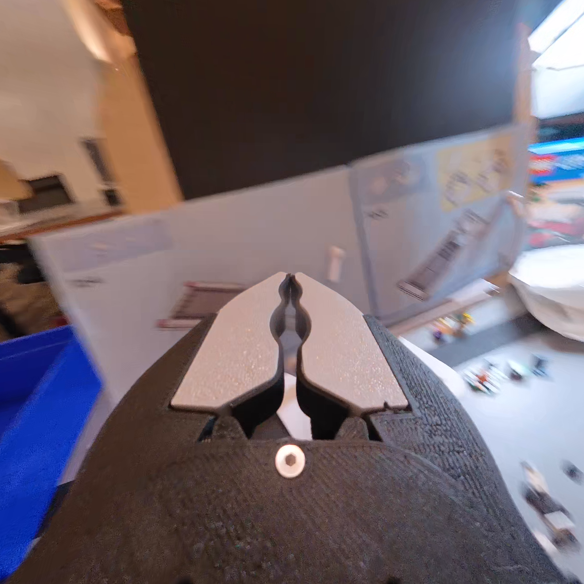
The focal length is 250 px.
Give me the depth of pixel (480,117). No need to be exact.
Answer:
20 cm
Could you check which is nearer to the camera, pixel (438,152) or pixel (32,455)?
Answer:
pixel (438,152)
What's the range from the camera to pixel (12,384)? No need to be exact.
Answer:
41 cm
From this vantage point, how far off is pixel (382,334)? No need to be exact.
Answer:
9 cm
Is the gap between the camera and pixel (67,136) smaller than 240 cm?
Answer:
no
